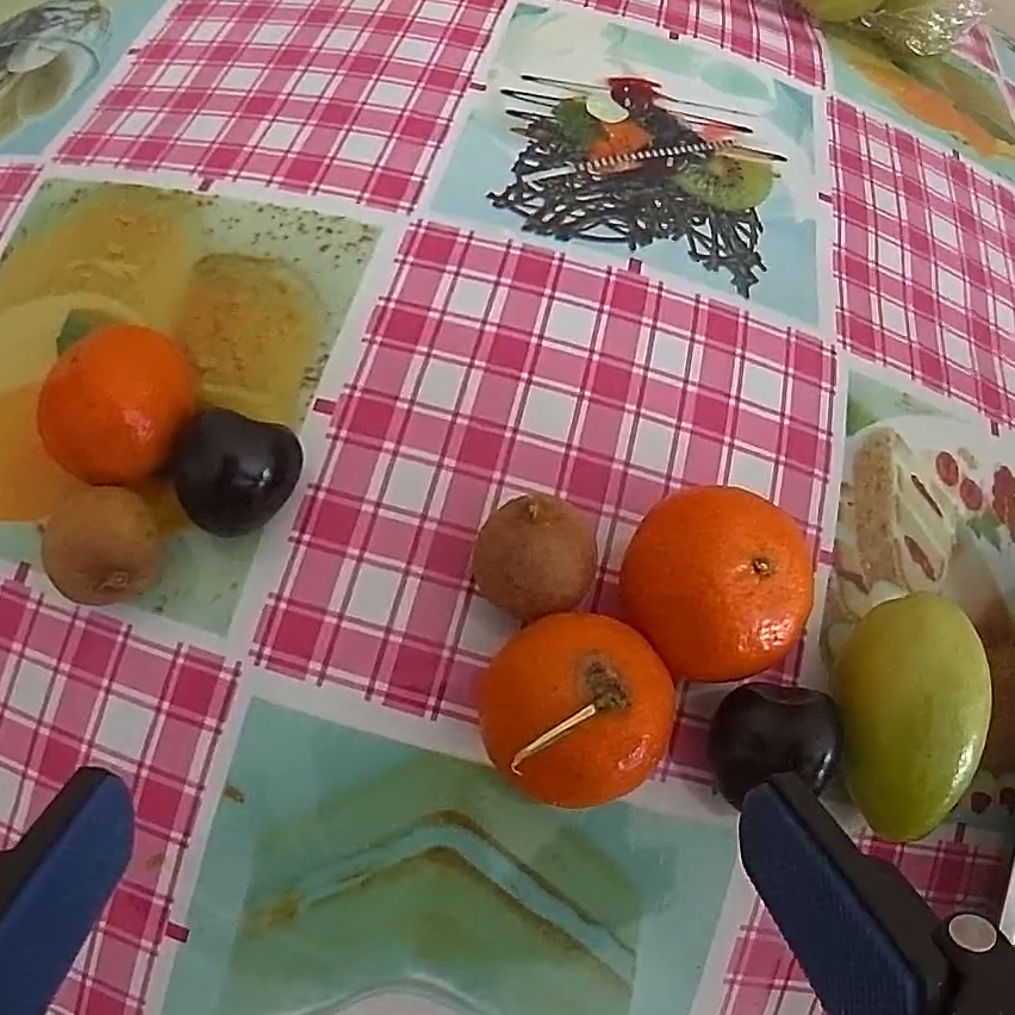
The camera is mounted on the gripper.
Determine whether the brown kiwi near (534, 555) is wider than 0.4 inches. Yes
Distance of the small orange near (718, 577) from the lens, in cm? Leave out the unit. 12.7
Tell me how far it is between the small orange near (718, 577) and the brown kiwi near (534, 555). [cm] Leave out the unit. 3.5
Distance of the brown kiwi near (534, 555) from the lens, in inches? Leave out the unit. 5.4
